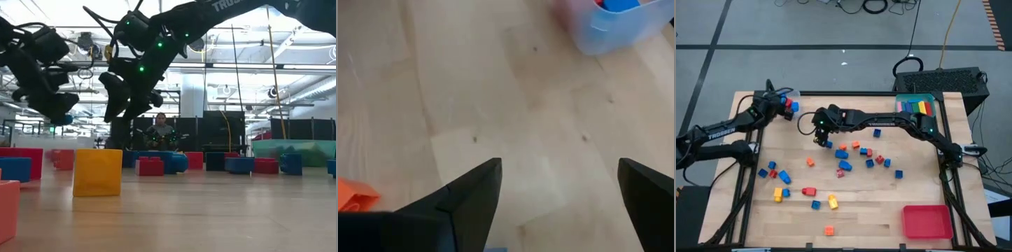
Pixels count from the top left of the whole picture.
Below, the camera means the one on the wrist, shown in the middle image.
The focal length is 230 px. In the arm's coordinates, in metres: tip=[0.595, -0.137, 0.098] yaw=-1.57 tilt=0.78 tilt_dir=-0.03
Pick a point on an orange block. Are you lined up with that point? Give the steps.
Orange block: pixel (345, 194)
Spot straight below the gripper: (547, 192)
Offset right in the image ≈ -0.141 m
Offset up in the image ≈ -0.008 m
Image right, in the arm's axes = (cos(yaw), sin(yaw)) = (cos(-1.57), sin(-1.57)) = (0.001, -1.000)
Image up, in the arm's axes = (-sin(yaw), cos(yaw)) = (1.000, 0.001)
Move = offset right × image right + offset up × image up = -0.141 × (0.001, -1.000) + (-0.008) × (1.000, 0.001) = (-0.008, 0.141) m
New position = tip + move = (0.595, -0.137) + (-0.008, 0.141) = (0.587, 0.004) m
Length of the move = √((-0.008)² + 0.141²) = 0.141 m
Lined up (within 0.02 m)? 0.141 ≥ 0.02, so no
